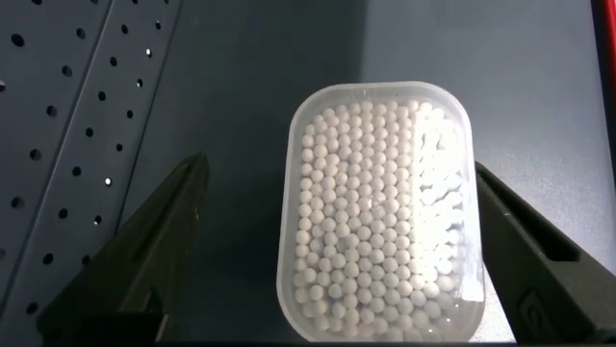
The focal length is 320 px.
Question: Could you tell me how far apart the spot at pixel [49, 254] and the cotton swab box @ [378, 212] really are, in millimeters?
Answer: 203 mm.

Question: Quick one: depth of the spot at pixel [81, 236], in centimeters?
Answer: 20.3 cm.

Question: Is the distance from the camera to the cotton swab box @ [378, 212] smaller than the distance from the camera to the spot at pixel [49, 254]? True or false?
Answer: True.

